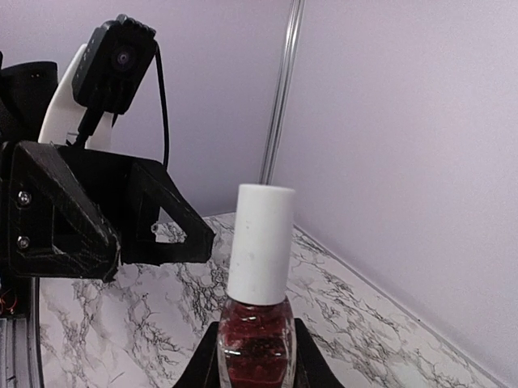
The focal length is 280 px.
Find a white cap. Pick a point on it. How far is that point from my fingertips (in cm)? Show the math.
Where the fingertips would meet: at (254, 332), depth ≈ 9.4 cm
White cap: at (261, 246), depth ≈ 6.8 cm
Forward = object depth - fingertip depth = 6.8 - 9.4 = -2.6 cm
Right of the fingertips ≈ 0.1 cm
Down from the fingertips ≈ -3.8 cm
Straight-line distance = sqrt(forward^2 + right^2 + down^2) = sqrt((-2.6)^2 + 0.1^2 + (-3.8)^2) = 4.6 cm
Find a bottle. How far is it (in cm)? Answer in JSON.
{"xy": [256, 331], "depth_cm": 6.5}
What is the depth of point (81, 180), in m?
0.13
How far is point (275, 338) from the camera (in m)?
0.07
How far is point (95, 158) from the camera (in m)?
0.14
